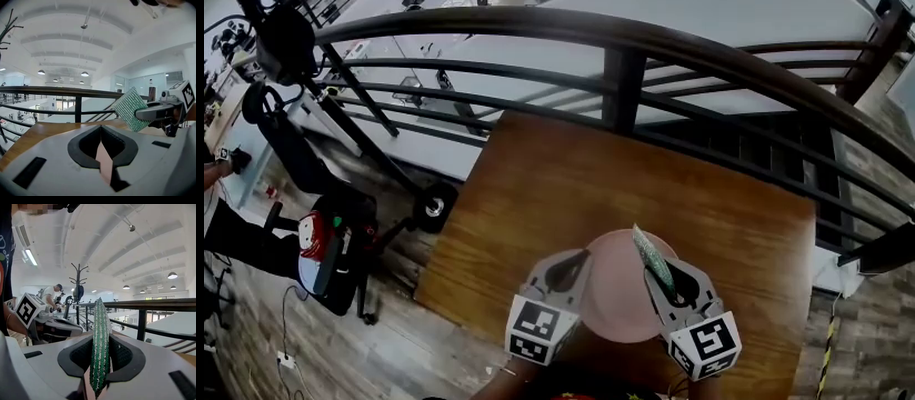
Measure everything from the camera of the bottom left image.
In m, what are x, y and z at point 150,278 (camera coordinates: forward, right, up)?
(4.251, 4.449, 2.049)

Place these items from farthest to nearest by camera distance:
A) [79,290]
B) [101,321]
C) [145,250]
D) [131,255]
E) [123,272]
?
[123,272]
[131,255]
[145,250]
[79,290]
[101,321]

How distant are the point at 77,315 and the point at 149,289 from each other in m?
6.413

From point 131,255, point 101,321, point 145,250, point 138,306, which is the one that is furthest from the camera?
point 131,255

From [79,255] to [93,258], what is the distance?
820 millimetres

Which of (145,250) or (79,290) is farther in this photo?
(145,250)

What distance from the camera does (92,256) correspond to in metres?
3.067

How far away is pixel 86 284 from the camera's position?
174.96 inches

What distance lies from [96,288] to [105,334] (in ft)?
15.681

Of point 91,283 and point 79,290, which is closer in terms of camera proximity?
point 79,290

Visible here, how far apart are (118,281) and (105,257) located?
8.216 feet

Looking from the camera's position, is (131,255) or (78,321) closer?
(78,321)

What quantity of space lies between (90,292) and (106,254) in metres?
2.781

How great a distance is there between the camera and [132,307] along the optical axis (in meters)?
0.509

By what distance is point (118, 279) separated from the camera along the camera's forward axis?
5319mm

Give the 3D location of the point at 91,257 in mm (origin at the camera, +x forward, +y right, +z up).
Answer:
(3128, -351, 2450)

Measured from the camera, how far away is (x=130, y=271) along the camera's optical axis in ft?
14.079

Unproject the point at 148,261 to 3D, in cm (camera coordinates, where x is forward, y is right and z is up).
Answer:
(288.3, 301.5, 252.7)

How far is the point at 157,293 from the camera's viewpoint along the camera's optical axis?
4.197 m

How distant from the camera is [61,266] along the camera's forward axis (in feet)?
11.623

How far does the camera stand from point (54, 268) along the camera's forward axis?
11.858 ft

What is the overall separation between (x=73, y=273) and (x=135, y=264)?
4247 mm

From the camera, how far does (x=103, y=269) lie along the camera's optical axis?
14.127 feet
